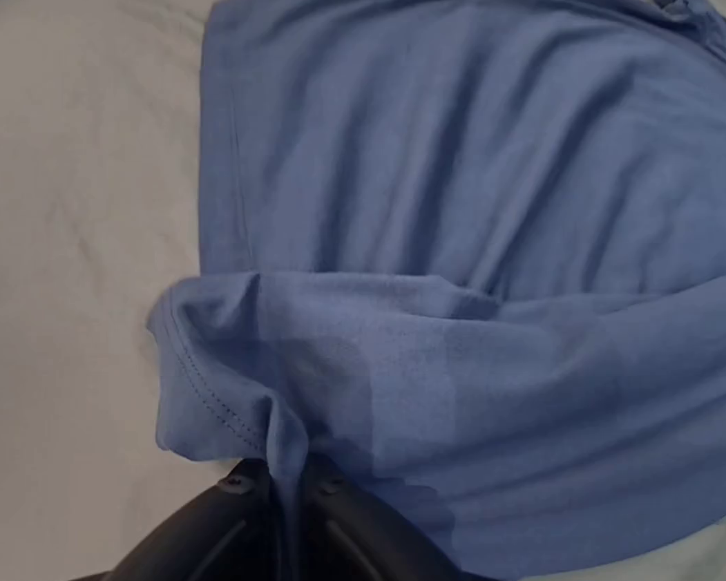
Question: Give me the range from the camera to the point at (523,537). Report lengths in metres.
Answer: 0.109 metres

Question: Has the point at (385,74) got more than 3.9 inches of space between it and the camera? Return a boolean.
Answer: true

